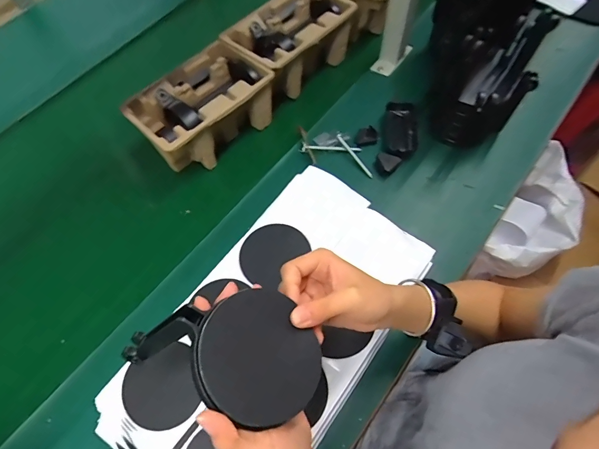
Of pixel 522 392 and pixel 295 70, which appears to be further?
pixel 295 70

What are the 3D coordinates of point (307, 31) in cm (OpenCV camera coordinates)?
(1.2, -32.8, 62.9)

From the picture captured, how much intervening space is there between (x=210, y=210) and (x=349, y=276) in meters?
0.435

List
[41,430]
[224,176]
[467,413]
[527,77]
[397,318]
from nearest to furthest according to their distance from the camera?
[467,413] < [397,318] < [41,430] < [527,77] < [224,176]

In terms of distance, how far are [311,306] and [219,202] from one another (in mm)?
443

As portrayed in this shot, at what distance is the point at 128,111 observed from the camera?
22.54 inches

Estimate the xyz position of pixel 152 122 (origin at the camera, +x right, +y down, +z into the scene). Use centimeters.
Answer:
(-25.1, -17.2, 60.7)

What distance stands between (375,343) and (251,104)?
1.443 feet

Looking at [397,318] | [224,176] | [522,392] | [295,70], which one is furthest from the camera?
[224,176]

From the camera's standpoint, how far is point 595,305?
0.280m

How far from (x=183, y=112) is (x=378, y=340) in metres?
0.443

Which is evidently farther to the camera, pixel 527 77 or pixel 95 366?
pixel 527 77

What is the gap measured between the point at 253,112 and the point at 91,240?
38.0 centimetres

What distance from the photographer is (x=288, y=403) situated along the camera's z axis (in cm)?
25.7

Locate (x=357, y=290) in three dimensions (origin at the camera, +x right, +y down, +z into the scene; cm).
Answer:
(4.9, 5.6, 30.6)

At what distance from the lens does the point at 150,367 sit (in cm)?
40.0

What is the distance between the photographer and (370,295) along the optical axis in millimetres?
306

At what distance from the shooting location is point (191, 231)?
690mm

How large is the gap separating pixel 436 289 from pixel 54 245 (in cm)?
63.3

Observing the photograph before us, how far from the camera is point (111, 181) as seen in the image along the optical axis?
2.148ft

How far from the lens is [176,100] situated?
1.950 feet

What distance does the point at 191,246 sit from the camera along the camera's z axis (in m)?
0.694

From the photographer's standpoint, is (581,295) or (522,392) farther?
(581,295)
